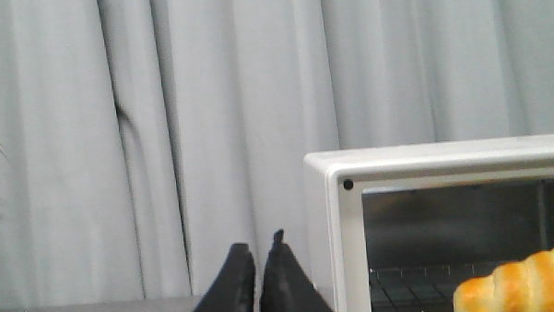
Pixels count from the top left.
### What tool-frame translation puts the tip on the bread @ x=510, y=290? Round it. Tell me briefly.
7 inches right, 6 inches down and 7 inches forward, gripper frame.

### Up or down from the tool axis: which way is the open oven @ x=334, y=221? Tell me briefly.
It's down.

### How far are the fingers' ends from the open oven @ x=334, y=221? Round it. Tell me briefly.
The open oven @ x=334, y=221 is 9 inches away.

